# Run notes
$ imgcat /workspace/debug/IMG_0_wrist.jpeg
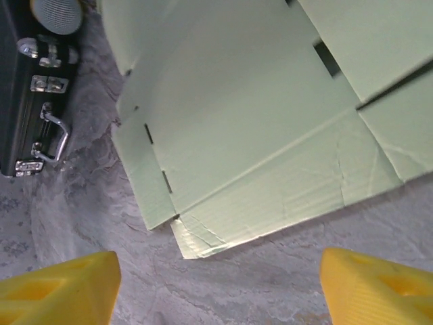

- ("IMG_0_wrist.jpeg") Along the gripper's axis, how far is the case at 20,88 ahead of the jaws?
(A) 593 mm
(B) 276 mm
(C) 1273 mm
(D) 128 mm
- B
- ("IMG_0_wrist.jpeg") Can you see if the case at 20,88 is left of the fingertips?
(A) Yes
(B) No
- A
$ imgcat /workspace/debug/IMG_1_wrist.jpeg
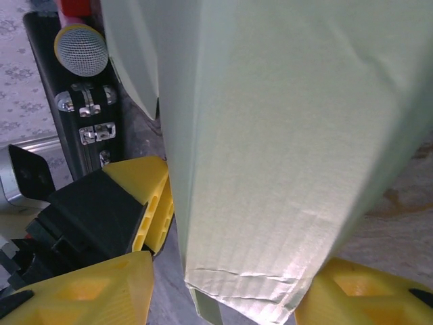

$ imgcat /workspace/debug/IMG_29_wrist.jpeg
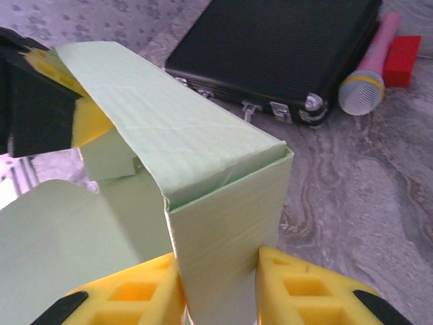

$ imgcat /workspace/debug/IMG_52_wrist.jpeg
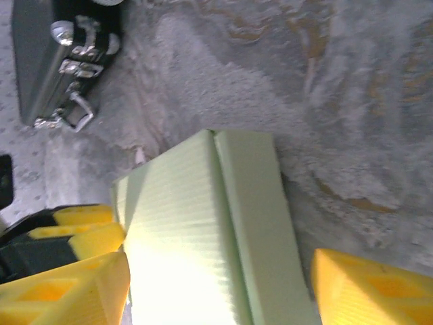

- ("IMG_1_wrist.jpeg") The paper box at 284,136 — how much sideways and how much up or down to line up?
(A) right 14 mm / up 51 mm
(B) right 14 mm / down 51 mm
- A
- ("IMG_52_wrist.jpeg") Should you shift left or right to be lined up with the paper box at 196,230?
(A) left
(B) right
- A
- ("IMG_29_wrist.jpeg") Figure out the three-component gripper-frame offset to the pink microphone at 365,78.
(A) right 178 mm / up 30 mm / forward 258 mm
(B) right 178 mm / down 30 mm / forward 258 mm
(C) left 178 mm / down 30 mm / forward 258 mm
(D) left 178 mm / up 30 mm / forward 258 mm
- A
